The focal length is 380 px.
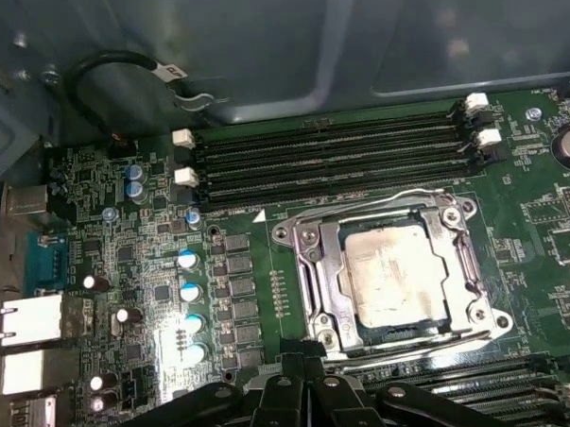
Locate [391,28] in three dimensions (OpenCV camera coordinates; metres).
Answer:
(0.044, -0.077, 0.155)

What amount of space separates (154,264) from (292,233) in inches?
2.68

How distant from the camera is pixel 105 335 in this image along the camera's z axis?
6.63 inches

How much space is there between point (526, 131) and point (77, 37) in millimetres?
220

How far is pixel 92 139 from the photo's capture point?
0.193 m

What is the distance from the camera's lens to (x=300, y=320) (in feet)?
0.566

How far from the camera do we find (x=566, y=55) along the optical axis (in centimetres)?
19.1

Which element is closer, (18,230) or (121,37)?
(121,37)

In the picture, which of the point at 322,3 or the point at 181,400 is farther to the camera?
the point at 322,3

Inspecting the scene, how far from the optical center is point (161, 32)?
5.55 inches

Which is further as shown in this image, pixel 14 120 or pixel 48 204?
pixel 48 204

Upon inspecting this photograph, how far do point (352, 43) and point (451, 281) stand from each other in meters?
0.115

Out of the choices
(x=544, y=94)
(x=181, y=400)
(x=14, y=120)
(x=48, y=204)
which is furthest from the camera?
(x=544, y=94)

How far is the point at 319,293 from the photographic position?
0.562 ft

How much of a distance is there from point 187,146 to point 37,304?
93mm

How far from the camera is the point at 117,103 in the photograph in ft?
0.560

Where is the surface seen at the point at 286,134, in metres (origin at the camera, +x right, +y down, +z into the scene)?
(0.001, -0.041, 0.197)

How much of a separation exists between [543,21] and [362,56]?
0.079m

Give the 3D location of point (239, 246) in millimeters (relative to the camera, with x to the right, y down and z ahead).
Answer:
(-22, 15, 178)

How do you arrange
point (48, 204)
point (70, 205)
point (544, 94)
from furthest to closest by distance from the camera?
point (544, 94) → point (70, 205) → point (48, 204)

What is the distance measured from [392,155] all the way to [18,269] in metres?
0.183

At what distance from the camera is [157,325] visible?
170 mm

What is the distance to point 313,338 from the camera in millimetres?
167
